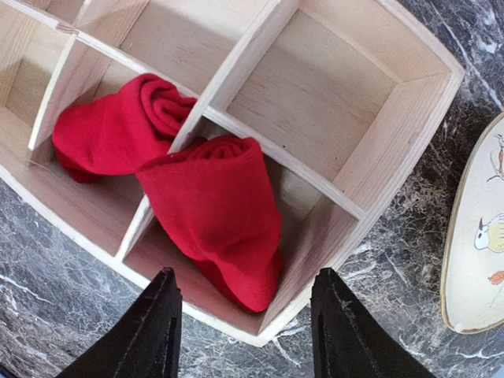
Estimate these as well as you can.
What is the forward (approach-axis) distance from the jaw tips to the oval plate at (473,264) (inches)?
1.8 inches.
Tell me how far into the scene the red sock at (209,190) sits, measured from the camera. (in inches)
3.5 inches.
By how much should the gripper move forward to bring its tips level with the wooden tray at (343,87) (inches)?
3.7 inches.
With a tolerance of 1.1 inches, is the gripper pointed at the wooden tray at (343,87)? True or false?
False.
